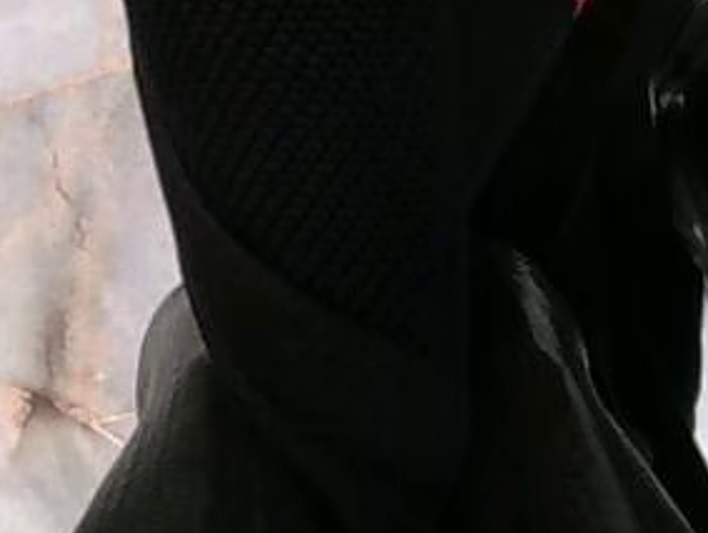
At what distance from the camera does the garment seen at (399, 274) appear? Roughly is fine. Around 57mm.
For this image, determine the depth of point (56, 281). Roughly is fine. 728mm, roughly.
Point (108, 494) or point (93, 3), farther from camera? I'd go with point (93, 3).
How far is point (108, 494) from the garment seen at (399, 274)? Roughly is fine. Straight line: 22mm.
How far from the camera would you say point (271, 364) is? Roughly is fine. Close to 59mm.
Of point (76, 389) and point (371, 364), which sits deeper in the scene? Point (76, 389), by depth.
